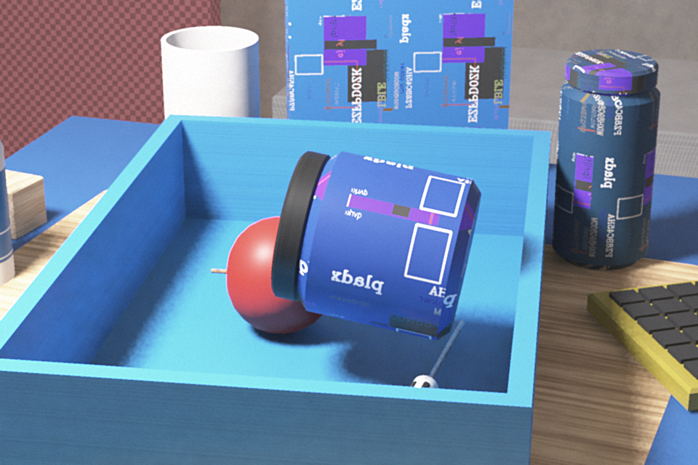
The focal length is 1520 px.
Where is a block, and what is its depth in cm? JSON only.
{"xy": [25, 203], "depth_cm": 103.5}
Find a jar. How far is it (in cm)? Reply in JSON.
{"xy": [606, 158], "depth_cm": 95.0}
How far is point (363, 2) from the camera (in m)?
1.07
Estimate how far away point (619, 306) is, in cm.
90.2
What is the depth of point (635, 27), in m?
3.79
